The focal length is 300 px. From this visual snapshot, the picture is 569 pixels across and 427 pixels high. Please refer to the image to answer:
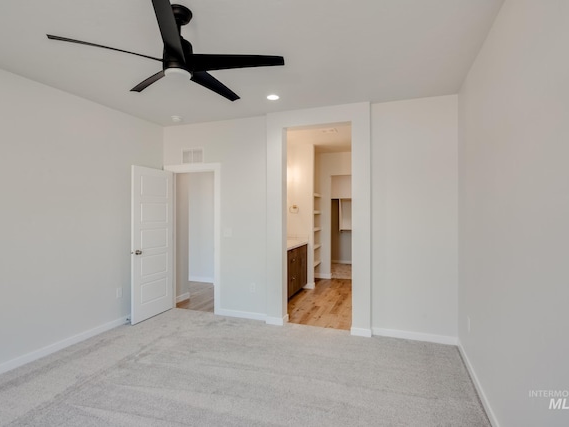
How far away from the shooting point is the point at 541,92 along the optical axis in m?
1.39

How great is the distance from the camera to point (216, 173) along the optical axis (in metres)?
4.28

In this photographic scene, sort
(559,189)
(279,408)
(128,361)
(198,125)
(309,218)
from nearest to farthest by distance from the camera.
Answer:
(559,189), (279,408), (128,361), (198,125), (309,218)

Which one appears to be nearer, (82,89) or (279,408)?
(279,408)

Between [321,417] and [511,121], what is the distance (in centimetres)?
223

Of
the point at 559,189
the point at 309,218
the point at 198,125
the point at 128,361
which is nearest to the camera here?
the point at 559,189

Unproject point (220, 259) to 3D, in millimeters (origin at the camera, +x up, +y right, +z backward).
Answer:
(-646, -898, -4249)

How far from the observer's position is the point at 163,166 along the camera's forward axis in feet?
14.9

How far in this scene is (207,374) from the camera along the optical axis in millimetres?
2664

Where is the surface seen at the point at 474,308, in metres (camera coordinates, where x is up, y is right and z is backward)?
(-0.81, 1.61, -2.59)

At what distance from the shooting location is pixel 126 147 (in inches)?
155

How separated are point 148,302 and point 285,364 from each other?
7.25 ft

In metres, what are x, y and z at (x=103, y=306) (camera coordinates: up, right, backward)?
(-1.13, -2.19, -3.67)

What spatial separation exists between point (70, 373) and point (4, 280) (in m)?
1.04

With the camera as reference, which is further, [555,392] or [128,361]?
[128,361]

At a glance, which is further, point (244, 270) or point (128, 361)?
point (244, 270)

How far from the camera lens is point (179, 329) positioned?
12.1 feet

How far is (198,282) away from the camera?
632 cm

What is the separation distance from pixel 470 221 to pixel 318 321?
2230 millimetres

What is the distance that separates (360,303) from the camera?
354 centimetres

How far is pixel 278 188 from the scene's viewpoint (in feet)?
12.8

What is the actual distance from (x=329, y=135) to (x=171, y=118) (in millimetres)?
2606

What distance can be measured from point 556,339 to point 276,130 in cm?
329
